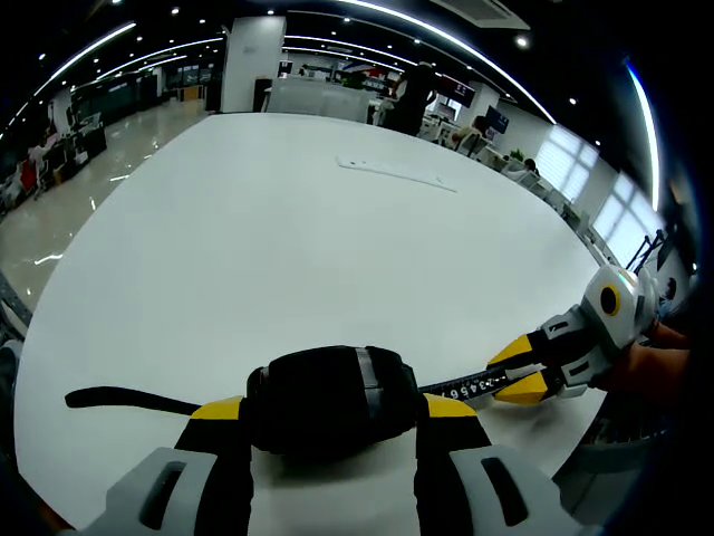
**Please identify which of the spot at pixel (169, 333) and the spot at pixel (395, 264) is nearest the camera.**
The spot at pixel (169, 333)

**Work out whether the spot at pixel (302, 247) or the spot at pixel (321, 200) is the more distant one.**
The spot at pixel (321, 200)

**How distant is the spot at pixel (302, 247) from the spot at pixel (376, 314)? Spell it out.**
Ten centimetres

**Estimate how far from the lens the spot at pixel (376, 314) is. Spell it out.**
Twenty-one centimetres

